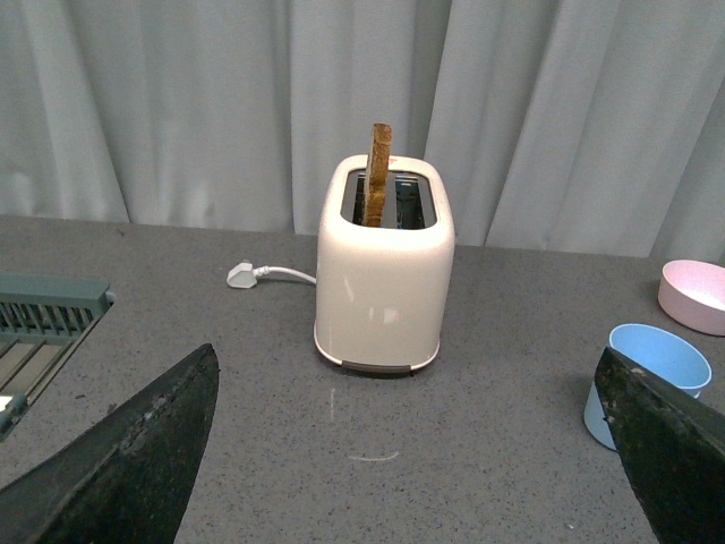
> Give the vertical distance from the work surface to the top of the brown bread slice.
Approximately 23.5 cm.
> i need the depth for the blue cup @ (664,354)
Approximately 40.7 cm.
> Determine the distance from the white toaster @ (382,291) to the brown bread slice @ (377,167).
Approximately 11.0 cm.
